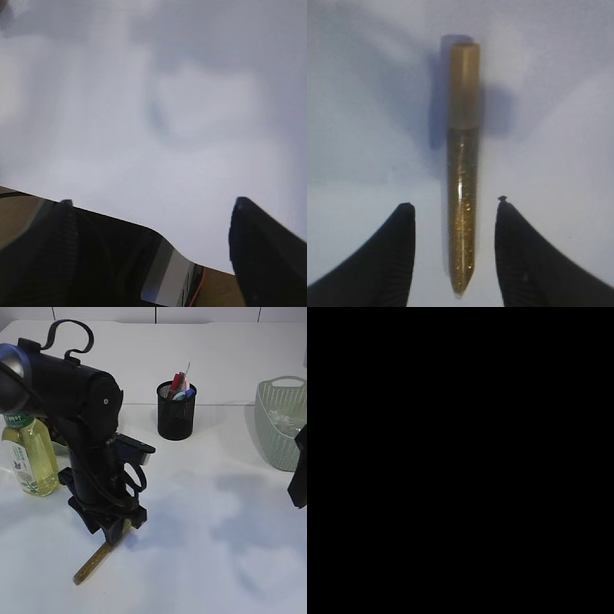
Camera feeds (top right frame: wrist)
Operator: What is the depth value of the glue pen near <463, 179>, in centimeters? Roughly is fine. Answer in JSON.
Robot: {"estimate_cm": 14}
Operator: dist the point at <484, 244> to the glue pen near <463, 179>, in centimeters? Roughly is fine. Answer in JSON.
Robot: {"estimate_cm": 5}
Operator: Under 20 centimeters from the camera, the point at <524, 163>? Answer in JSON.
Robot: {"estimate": true}
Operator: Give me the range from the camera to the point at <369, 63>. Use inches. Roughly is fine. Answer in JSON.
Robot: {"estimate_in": 5}
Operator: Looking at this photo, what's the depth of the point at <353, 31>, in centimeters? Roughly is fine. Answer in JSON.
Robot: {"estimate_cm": 12}
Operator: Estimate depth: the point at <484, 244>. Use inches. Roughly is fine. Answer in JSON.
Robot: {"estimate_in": 7}
